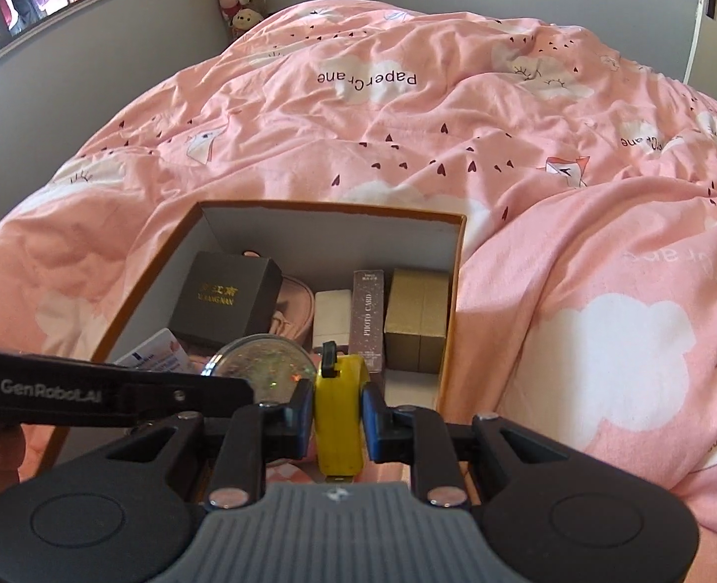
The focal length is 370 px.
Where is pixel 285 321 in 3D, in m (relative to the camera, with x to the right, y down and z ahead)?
(-0.060, 0.024, 0.299)

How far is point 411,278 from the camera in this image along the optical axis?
28.0cm

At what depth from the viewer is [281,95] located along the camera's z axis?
21.55 inches

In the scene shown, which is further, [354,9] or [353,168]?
[354,9]

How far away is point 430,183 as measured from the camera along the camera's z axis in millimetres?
362

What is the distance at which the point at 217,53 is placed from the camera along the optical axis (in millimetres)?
1746

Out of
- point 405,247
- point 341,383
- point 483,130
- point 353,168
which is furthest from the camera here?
point 483,130

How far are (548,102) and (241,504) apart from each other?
683 mm

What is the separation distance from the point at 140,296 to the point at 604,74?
92.9cm

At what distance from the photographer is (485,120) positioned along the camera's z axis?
1.549 ft

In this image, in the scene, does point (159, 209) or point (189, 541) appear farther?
point (159, 209)

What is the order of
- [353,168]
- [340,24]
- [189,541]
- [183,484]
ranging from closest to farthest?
[189,541] < [183,484] < [353,168] < [340,24]

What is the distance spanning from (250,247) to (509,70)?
595 millimetres

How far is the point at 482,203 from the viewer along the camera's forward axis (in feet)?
1.151

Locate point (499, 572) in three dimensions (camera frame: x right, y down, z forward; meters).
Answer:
(0.020, 0.037, 0.036)

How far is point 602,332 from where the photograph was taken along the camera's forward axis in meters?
0.193

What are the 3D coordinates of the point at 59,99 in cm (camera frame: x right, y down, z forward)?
(-120.0, -80.2, 98.8)

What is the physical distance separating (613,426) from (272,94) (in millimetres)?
632

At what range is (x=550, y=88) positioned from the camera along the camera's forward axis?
56.1 centimetres

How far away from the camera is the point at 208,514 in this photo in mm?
48

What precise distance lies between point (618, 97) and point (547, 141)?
347 mm

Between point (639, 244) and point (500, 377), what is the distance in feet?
0.522

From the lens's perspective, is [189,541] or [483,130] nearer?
[189,541]
